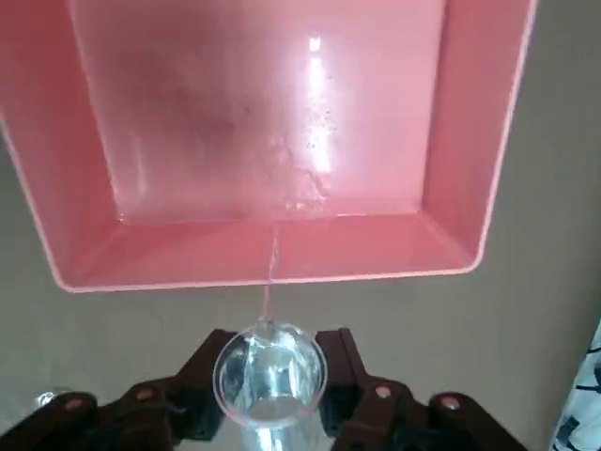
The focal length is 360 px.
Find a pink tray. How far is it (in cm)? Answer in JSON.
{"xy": [192, 138], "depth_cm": 32.4}
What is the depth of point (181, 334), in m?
0.420
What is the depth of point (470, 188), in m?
0.283
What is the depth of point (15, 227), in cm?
34.9
